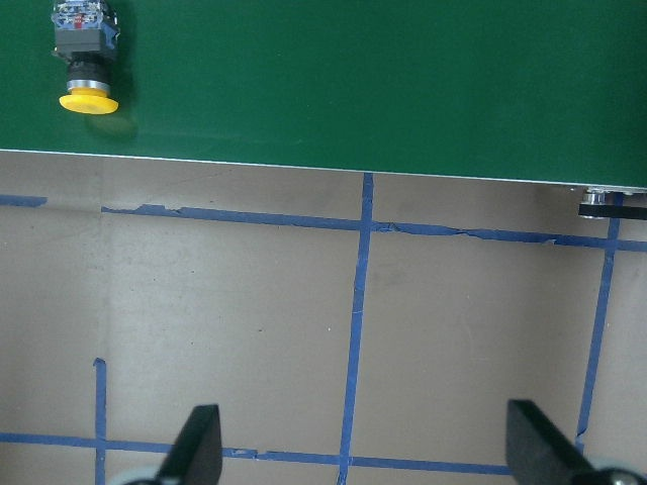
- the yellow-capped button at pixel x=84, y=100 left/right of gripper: Left
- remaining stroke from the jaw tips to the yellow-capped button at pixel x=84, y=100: 7.7 inches
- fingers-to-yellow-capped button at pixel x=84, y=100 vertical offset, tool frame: 5.5 inches up
